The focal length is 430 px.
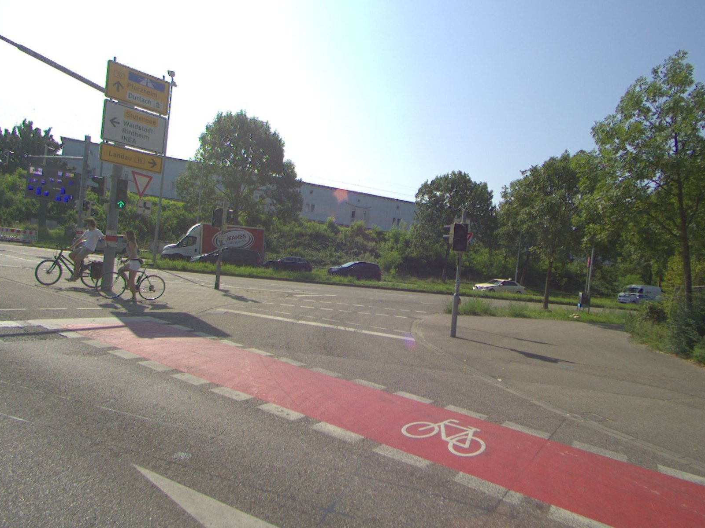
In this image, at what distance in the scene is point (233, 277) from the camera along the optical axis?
24.7 m

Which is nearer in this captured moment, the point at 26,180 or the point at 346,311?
the point at 346,311

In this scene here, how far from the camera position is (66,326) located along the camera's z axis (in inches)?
282

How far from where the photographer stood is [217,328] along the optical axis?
28.7 feet

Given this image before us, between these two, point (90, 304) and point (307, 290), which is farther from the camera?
point (307, 290)

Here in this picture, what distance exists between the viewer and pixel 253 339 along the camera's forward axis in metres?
8.20

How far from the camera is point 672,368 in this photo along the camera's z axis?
9735 mm

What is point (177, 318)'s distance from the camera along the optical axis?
30.8 ft

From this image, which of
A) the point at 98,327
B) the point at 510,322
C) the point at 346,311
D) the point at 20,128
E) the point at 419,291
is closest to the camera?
the point at 98,327

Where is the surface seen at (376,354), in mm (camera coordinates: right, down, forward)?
(472, 1683, 8350)

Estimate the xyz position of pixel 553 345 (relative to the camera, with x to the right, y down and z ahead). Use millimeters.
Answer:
(5581, 2178, 11937)

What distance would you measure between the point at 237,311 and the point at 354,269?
19.7 metres

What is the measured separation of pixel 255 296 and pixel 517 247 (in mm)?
43686

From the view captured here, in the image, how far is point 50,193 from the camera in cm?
3908

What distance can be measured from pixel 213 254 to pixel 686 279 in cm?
2387

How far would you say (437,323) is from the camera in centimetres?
1526

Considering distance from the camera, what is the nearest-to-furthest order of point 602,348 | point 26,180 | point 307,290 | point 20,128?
1. point 602,348
2. point 307,290
3. point 26,180
4. point 20,128

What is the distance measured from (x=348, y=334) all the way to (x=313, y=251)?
3873 cm

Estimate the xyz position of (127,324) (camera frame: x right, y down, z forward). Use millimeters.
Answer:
(-4074, 1067, 7886)

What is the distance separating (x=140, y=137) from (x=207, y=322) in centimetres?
630

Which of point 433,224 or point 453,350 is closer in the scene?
point 453,350

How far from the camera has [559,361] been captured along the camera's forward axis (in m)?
9.56

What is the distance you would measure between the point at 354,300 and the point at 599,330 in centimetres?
1028
